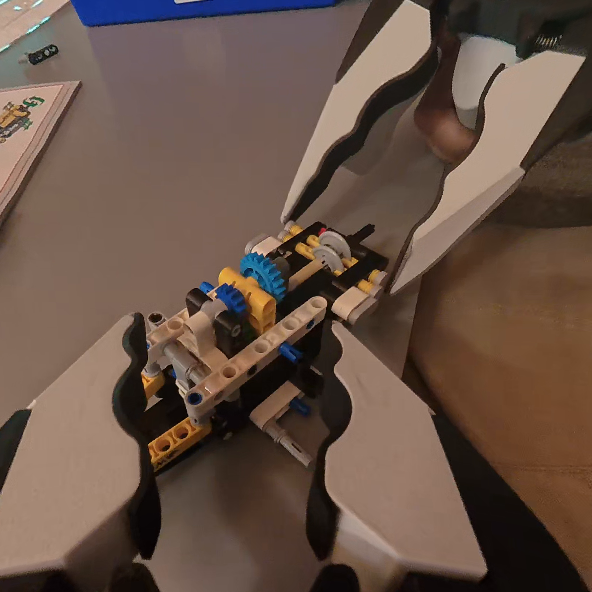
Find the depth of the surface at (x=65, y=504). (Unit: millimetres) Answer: 60mm
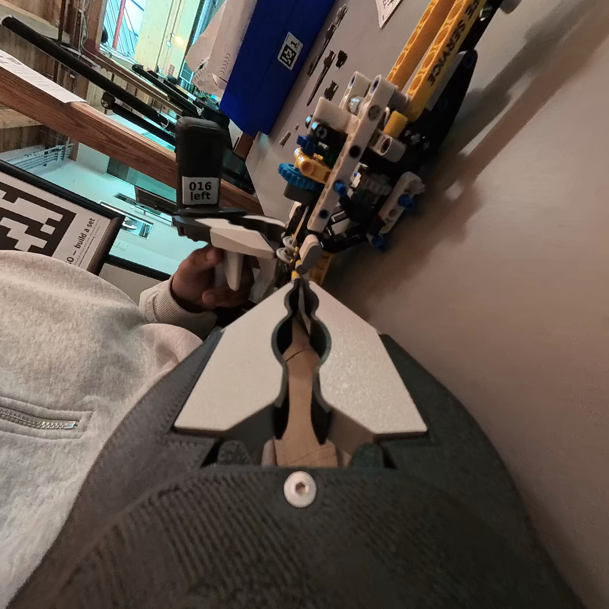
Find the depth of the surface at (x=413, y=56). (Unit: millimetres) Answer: 123mm
